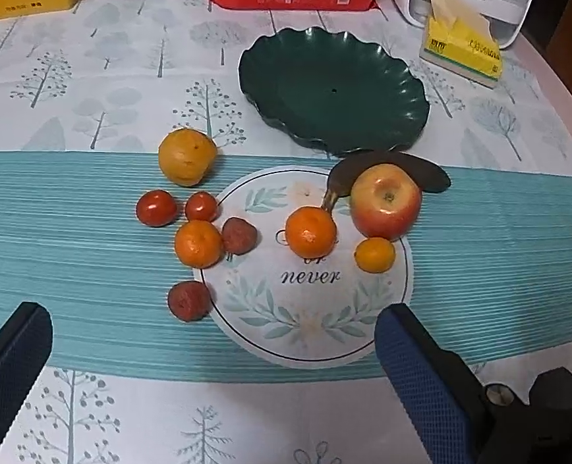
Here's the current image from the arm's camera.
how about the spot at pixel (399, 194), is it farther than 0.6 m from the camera No.
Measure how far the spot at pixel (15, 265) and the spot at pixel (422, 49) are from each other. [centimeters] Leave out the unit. 61.7
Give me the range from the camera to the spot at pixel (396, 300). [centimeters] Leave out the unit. 35.5
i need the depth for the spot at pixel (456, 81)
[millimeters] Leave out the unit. 561
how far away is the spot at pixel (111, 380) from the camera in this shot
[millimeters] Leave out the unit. 277
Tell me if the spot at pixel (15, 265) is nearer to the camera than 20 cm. No.
